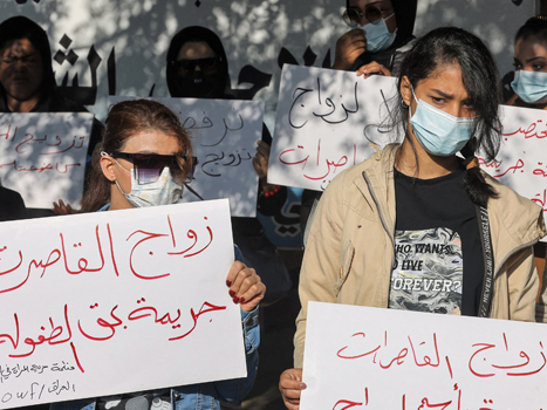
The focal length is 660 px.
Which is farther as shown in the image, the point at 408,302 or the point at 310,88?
the point at 310,88

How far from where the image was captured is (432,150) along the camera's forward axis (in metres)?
2.16

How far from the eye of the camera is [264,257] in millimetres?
4469

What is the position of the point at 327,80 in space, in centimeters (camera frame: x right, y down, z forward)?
(33, -76, 405)

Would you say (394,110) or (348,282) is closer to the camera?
(348,282)

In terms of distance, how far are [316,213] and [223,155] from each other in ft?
7.53

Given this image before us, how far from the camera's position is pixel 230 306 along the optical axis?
212cm

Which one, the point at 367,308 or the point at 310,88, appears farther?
the point at 310,88

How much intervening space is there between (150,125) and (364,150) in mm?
1961

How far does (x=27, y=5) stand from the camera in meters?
6.23

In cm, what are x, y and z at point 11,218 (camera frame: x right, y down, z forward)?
(-144, 7, 360)

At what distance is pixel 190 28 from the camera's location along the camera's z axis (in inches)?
211

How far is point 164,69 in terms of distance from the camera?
6216 millimetres

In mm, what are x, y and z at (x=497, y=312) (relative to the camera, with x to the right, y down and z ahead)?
(689, 330, 2067)

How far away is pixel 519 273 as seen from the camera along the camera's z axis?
6.92 feet

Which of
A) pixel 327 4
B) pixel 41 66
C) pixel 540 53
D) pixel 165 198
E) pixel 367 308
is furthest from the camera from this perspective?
pixel 327 4

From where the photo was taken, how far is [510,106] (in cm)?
404

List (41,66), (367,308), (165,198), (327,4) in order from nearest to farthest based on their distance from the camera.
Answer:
(367,308)
(165,198)
(41,66)
(327,4)

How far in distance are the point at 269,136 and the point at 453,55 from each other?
283 cm

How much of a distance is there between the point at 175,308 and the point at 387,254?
27.1 inches

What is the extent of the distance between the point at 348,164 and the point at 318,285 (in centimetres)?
189

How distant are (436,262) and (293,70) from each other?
2.32 m

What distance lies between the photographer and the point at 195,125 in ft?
14.8
